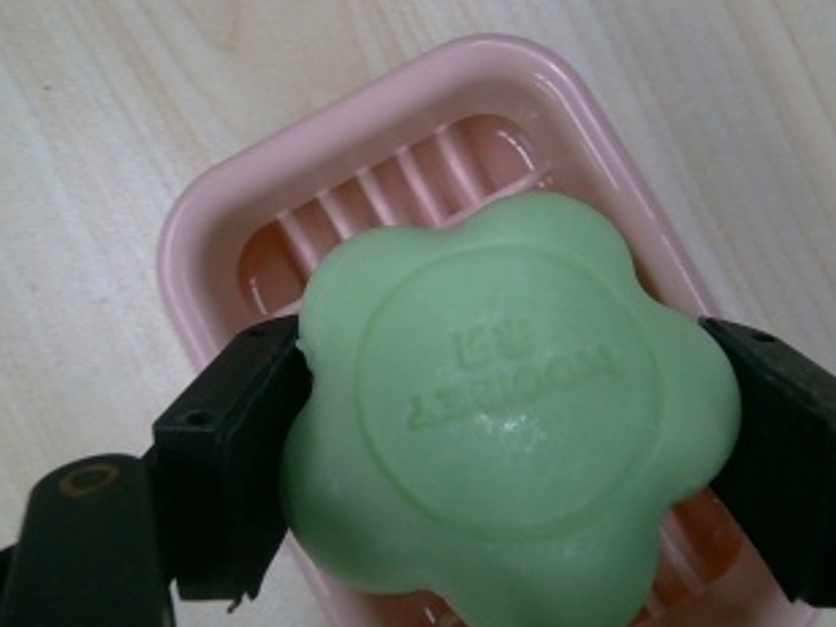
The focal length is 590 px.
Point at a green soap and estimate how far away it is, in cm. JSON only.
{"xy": [517, 422], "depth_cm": 6.8}
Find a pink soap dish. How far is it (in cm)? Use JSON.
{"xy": [476, 126], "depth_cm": 11.5}
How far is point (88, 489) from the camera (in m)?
0.061
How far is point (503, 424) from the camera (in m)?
0.068
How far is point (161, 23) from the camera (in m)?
0.138
